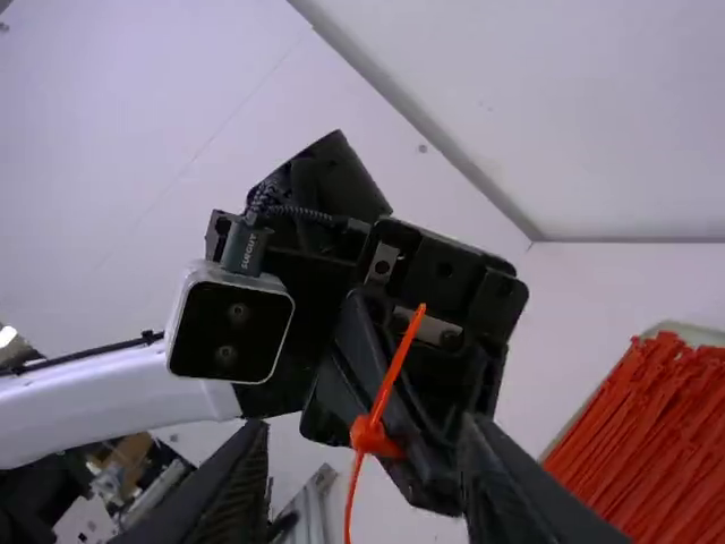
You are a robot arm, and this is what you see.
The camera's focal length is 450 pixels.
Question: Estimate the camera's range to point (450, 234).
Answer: 89.2cm

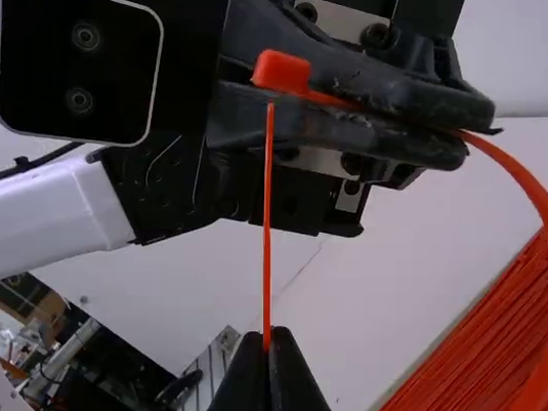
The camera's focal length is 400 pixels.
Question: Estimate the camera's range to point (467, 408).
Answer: 37.6cm

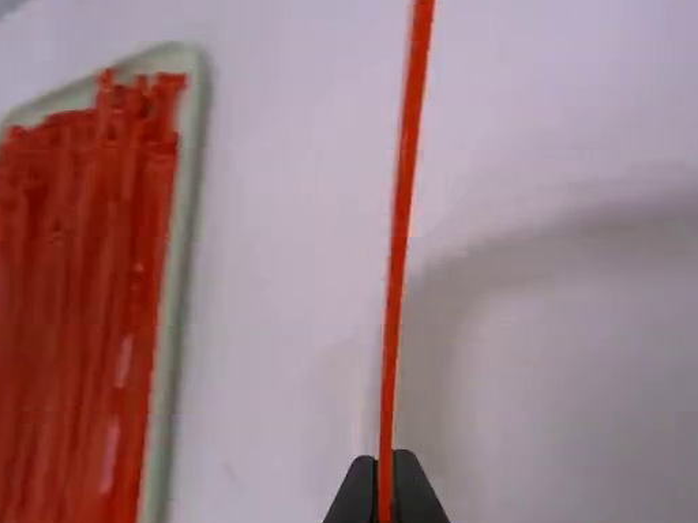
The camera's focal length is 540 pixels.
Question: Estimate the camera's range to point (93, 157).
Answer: 37.1cm

